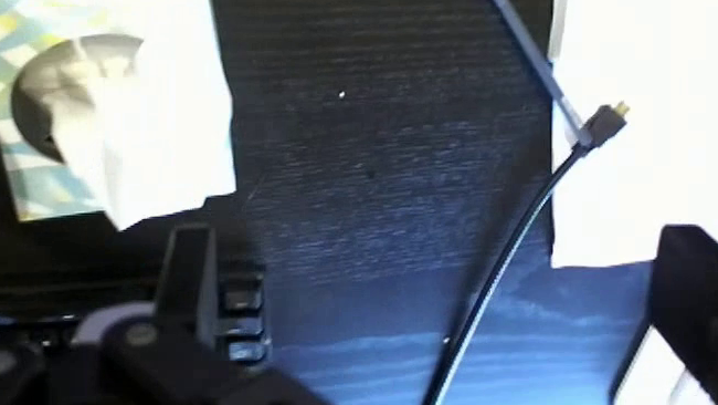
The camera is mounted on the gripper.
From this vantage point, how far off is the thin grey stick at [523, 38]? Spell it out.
Five hundred forty-two millimetres.
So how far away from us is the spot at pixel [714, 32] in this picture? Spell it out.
Five hundred sixty-eight millimetres.
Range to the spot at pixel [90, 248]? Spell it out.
Five hundred forty-eight millimetres.
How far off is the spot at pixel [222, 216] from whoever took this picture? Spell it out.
Five hundred fifty-eight millimetres.
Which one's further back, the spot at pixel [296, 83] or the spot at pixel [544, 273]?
The spot at pixel [544, 273].
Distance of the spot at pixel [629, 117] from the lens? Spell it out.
Five hundred eighty millimetres.
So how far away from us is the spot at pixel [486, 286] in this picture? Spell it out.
Six hundred sixteen millimetres.
